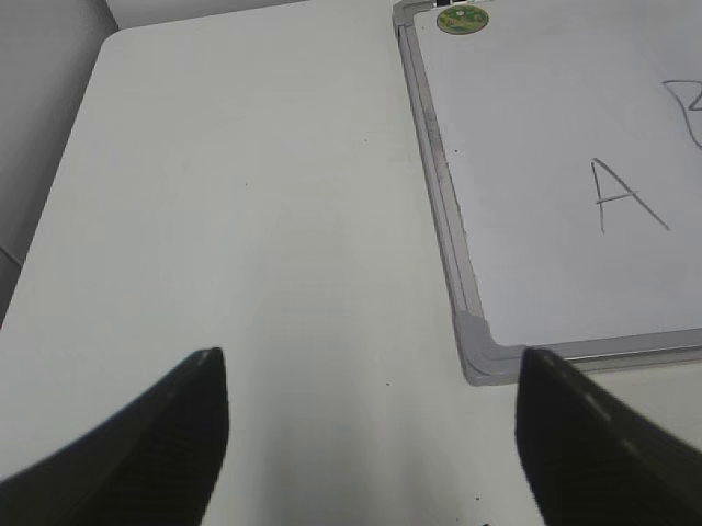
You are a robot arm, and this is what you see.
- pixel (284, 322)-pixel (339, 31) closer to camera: Pixel (284, 322)
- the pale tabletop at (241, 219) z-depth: 46.3 cm
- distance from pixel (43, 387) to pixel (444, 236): 31.4 cm
